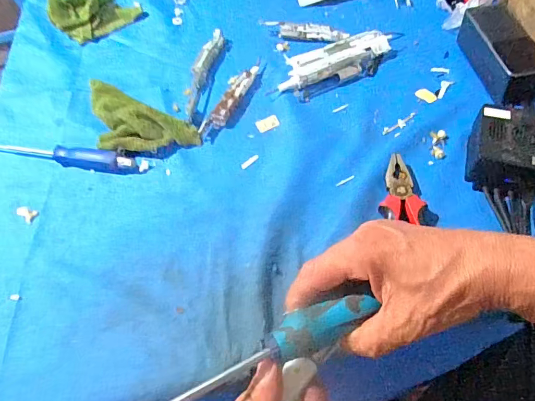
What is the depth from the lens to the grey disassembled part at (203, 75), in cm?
52.0
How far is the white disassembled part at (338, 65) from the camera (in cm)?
52.1
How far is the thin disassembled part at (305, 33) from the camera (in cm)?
55.1
